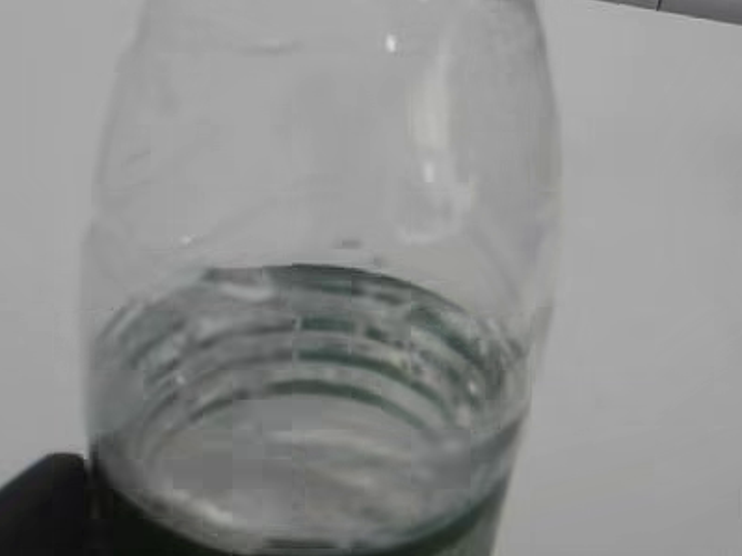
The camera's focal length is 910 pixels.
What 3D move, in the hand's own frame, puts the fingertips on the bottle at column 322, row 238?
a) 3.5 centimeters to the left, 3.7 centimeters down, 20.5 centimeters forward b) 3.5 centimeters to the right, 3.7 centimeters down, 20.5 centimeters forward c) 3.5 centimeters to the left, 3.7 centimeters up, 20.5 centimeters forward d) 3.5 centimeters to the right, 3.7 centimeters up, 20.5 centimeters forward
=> a) 3.5 centimeters to the left, 3.7 centimeters down, 20.5 centimeters forward
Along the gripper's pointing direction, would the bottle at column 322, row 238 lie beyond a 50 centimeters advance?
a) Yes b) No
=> b) No
